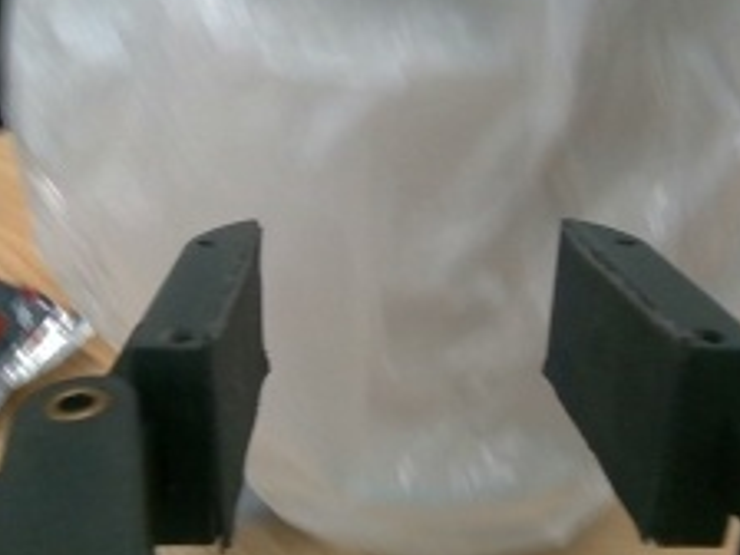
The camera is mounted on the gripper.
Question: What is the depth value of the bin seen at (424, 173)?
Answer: 14 cm

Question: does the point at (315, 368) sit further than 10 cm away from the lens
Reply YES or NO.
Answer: YES

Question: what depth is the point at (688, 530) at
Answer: 8 cm

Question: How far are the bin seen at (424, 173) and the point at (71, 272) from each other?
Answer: 10 cm

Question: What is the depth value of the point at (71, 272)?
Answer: 18 cm

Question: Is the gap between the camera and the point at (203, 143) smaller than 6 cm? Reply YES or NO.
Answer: NO

